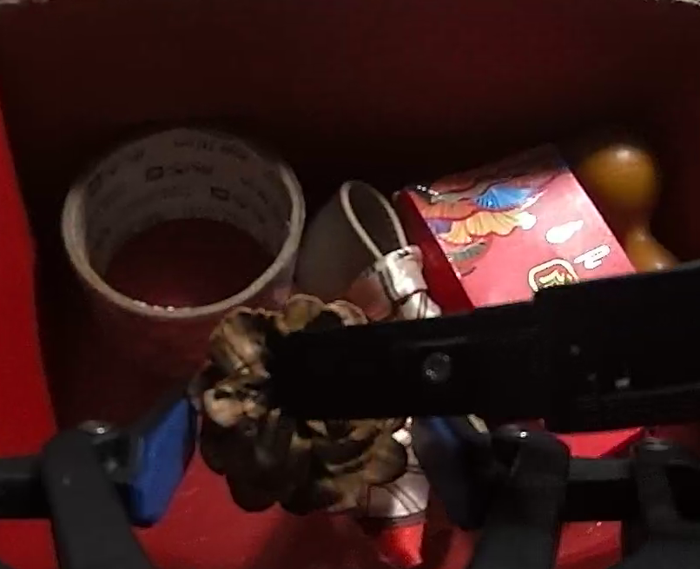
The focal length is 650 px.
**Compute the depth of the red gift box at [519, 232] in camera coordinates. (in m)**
Approximately 0.262 meters.

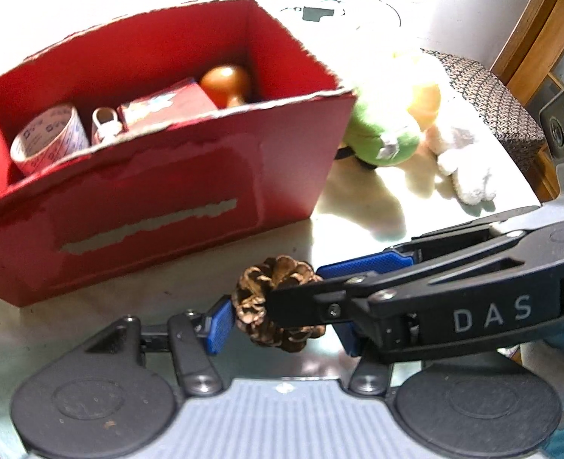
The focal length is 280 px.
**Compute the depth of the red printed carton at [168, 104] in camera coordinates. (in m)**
Approximately 0.238 meters.

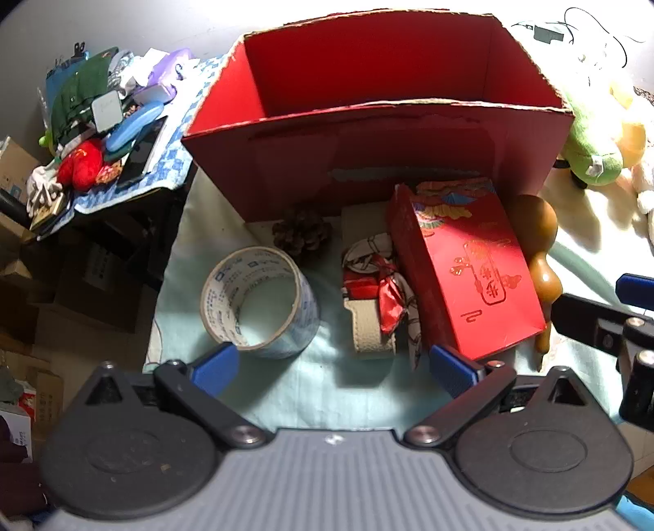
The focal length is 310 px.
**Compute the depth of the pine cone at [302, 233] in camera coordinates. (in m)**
Approximately 0.257 meters.

